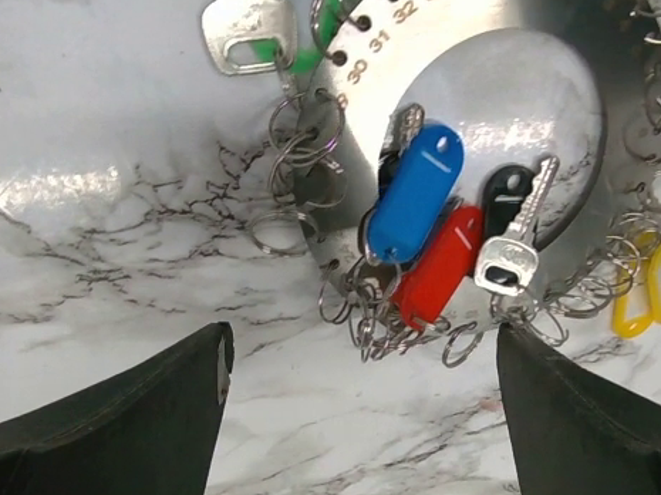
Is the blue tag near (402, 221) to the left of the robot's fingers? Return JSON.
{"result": false}
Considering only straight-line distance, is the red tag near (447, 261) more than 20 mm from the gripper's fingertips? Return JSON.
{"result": true}
